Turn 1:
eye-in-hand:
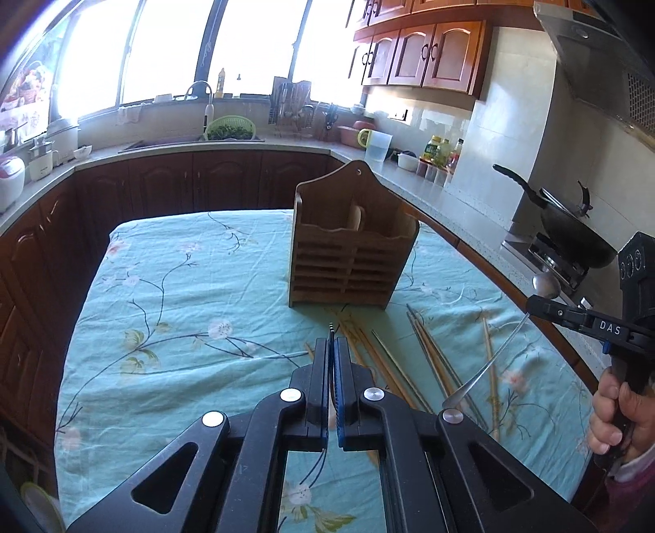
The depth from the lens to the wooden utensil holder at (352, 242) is 31.6 cm.
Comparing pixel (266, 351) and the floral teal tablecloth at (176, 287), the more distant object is the floral teal tablecloth at (176, 287).
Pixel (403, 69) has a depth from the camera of 112.2 cm.
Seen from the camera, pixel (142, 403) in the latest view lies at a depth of 19.4 cm.
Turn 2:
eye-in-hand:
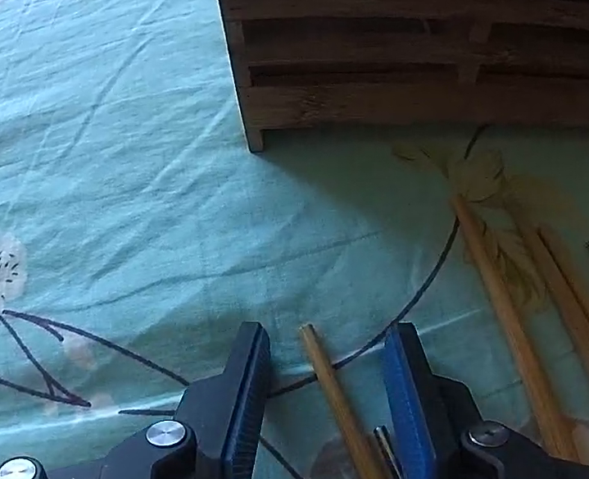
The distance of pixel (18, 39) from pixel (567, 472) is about 30.3 cm.
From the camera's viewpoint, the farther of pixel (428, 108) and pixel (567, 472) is pixel (428, 108).
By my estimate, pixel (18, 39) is 24.5 cm from the camera.
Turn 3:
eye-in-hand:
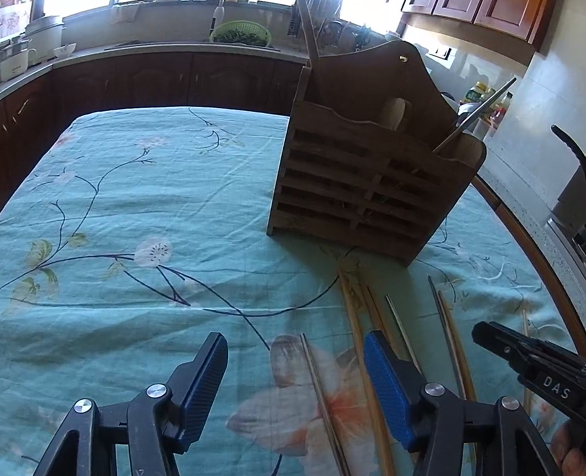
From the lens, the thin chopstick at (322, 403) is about 16.0 cm away.
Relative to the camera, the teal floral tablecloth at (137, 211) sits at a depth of 25.7 cm.
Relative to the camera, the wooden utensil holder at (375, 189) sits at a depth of 22.9 cm.
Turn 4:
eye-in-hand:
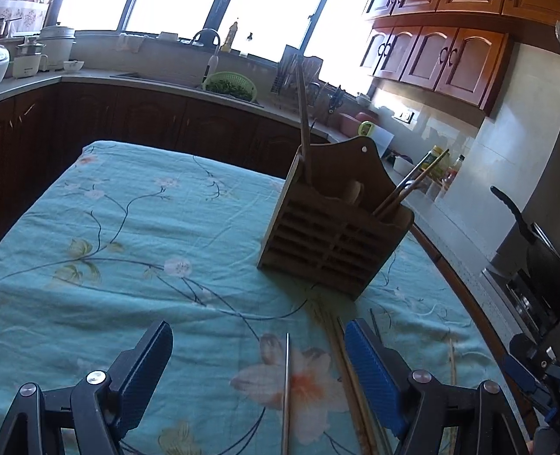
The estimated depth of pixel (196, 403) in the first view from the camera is 21.5 cm.
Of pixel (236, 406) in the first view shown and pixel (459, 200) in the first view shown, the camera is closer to pixel (236, 406) in the first view shown.
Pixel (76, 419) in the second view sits 13.3 cm from the camera.
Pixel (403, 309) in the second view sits 14.7 cm from the camera.
